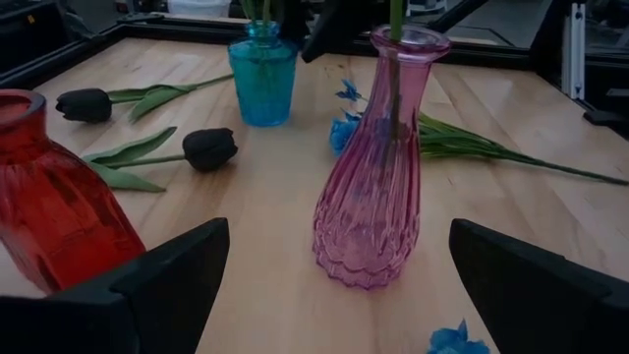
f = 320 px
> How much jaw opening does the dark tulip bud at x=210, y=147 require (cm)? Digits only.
4.2
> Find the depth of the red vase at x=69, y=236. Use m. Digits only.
0.166
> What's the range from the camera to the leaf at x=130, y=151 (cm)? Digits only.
27.4
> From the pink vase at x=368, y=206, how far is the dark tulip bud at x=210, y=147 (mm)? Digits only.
155
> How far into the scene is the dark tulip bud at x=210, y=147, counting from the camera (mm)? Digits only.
267
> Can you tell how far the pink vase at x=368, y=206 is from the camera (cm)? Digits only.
17.3
